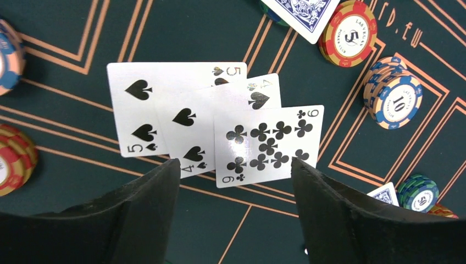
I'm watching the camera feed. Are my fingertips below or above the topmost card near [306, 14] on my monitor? below
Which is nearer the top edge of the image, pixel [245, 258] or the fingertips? the fingertips
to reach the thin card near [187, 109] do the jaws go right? no
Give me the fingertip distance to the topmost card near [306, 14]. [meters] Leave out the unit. 0.109
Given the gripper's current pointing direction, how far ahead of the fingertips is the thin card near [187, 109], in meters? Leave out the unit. 0.042
